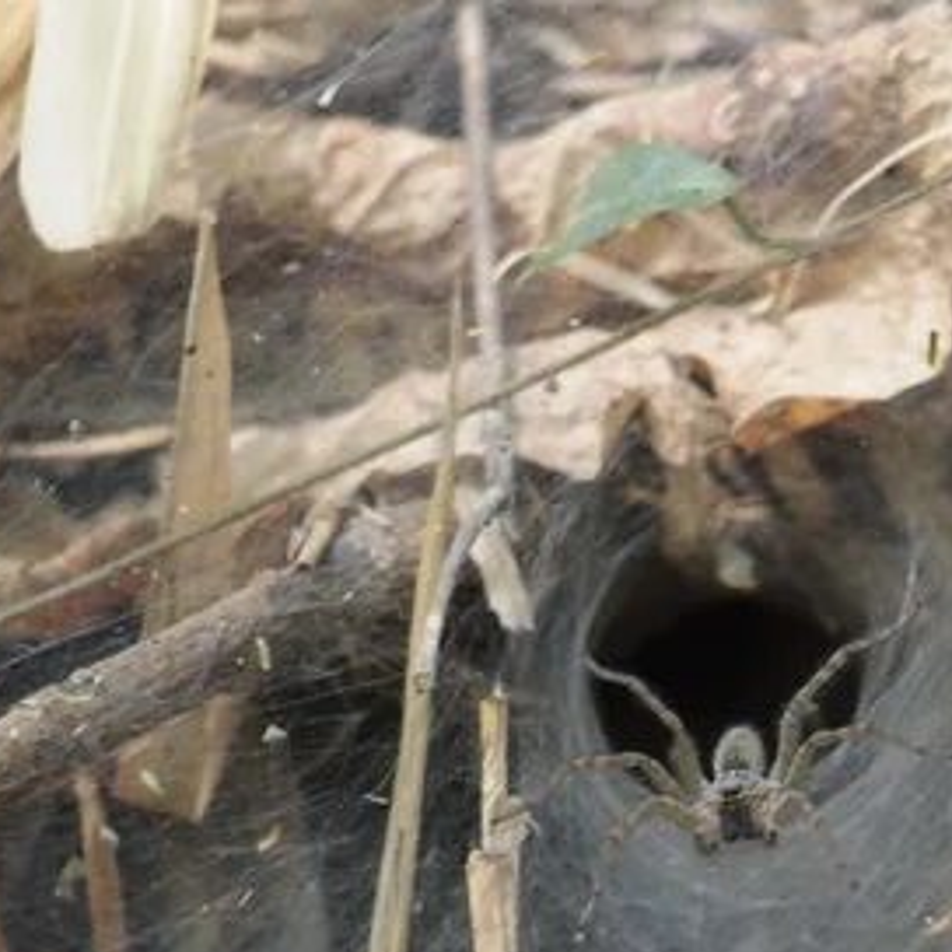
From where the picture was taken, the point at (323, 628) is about 12 inches away.
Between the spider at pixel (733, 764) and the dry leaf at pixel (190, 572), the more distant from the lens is the spider.
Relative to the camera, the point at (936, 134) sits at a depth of 13 inches.
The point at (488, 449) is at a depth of 13 inches.
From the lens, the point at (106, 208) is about 10 inches away.
